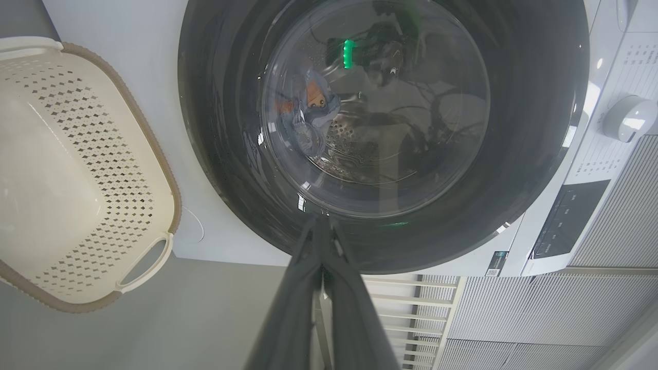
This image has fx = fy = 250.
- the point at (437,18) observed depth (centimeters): 26.2
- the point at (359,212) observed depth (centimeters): 40.1
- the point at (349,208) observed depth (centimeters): 40.6
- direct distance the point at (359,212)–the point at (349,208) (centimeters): 1.7
